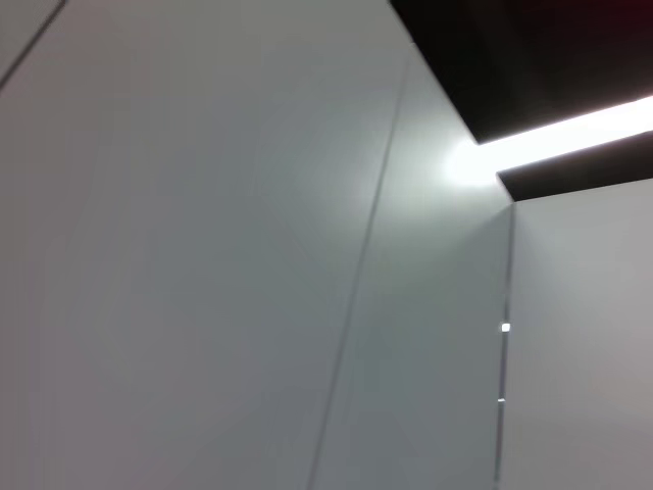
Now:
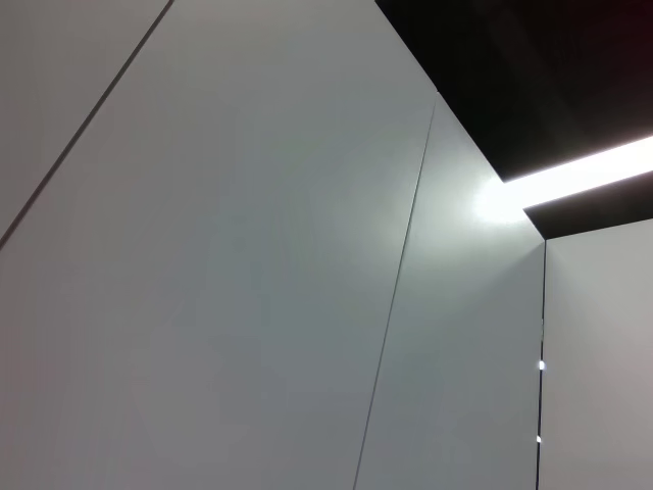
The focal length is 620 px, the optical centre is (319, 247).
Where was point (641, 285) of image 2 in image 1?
[607, 249]
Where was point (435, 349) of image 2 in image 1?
[402, 311]
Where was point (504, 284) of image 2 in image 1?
[472, 246]
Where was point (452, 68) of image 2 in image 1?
[424, 28]
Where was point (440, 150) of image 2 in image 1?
[413, 107]
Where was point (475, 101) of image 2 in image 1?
[446, 63]
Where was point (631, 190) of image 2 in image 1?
[595, 157]
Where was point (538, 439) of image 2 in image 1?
[500, 400]
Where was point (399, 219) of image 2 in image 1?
[370, 178]
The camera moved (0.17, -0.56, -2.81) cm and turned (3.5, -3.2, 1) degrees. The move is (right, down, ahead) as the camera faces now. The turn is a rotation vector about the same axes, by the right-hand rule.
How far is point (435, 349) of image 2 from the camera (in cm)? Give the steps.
Same point in image 1: (402, 311)
Lens distortion: small
Corrected for the turn = (402, 311) rotated by (-3.5, 3.2, -1) degrees = (440, 349)
Parallax in x = 440 - 435 = 5 px, too small to triangulate
Estimated depth ≈ 80.6 cm
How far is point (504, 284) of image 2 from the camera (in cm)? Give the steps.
Same point in image 1: (472, 246)
Lens distortion: small
Corrected for the turn = (472, 246) rotated by (-3.5, 3.2, -1) degrees = (510, 281)
Parallax in x = 510 - 504 = 6 px, too small to triangulate
Estimated depth ≈ 101.0 cm
